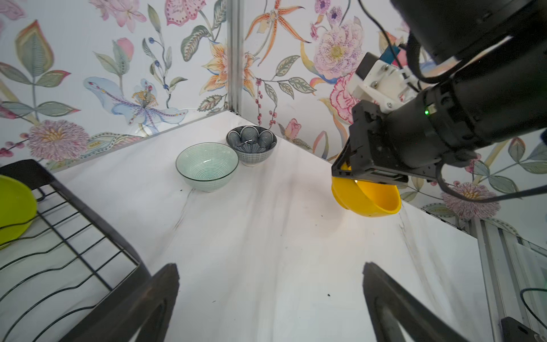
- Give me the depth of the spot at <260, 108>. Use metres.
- 0.68 metres
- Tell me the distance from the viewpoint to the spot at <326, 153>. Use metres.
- 0.59 metres
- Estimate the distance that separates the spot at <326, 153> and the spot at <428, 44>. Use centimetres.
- 46 centimetres
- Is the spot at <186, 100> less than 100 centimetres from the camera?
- yes
